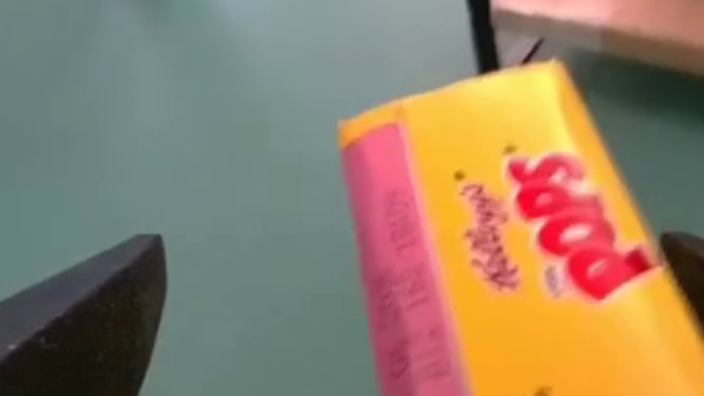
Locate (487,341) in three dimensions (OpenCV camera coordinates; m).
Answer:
(0.016, 0.016, 0.078)

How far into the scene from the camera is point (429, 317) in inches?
3.25

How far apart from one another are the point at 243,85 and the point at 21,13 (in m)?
0.21

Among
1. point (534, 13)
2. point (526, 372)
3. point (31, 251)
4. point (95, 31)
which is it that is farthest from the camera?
point (95, 31)

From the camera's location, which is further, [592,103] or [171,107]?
[171,107]

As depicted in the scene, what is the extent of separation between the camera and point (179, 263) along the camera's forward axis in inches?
10.66

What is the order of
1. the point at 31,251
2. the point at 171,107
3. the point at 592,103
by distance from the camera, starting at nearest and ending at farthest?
the point at 592,103, the point at 31,251, the point at 171,107

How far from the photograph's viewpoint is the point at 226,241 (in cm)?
27.2

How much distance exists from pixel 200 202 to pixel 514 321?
228 mm

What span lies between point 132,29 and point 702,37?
0.31m

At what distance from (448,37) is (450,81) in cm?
3.1

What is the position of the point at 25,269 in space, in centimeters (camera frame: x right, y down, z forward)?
(-14.0, 3.1, 29.0)

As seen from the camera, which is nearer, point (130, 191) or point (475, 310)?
point (475, 310)

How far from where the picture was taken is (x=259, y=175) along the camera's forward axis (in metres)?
0.29

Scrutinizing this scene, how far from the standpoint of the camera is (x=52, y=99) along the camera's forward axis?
36.6 centimetres

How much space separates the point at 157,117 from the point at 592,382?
0.29 metres

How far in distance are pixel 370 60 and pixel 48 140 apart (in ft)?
0.56

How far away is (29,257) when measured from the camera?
29.4cm

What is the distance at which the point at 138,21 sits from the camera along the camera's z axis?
15.57 inches

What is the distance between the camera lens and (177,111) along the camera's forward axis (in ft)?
1.09

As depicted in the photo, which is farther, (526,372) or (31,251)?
(31,251)

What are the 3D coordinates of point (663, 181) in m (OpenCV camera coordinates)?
(0.112, -0.006, 0.237)

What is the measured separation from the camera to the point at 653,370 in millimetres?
71
